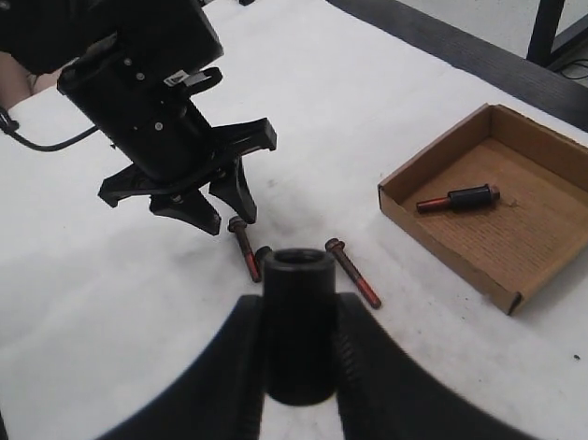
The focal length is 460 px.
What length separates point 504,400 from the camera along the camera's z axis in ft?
1.133

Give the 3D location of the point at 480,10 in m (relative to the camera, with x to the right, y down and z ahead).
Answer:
(0.749, -0.839, 1.808)

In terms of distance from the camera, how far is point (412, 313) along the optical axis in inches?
15.53

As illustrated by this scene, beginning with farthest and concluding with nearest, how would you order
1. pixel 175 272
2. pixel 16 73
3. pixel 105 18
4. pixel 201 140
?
pixel 16 73 → pixel 175 272 → pixel 201 140 → pixel 105 18

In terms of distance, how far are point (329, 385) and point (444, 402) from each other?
0.045 meters

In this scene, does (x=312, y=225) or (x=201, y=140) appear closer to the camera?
(x=201, y=140)

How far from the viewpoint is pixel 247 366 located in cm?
8.5

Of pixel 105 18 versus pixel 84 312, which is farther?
pixel 84 312

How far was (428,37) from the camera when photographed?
0.602 metres

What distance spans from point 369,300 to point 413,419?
342mm

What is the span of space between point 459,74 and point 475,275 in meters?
0.286

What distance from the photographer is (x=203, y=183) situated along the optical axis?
0.379 metres

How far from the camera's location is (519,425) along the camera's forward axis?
33.5 centimetres

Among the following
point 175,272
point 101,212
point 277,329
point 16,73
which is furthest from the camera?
point 16,73

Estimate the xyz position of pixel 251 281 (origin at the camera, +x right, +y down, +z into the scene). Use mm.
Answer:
(-40, 59, 441)

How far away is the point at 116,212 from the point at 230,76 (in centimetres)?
24.9

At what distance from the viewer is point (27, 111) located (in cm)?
67.3

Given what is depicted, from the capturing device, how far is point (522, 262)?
400 millimetres

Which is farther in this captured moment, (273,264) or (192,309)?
(192,309)

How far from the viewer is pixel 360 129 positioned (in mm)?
530

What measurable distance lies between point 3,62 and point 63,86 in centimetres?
80.6

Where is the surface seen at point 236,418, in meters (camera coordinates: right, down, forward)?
(-0.008, 0.029, 0.069)

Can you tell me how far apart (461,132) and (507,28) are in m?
1.555
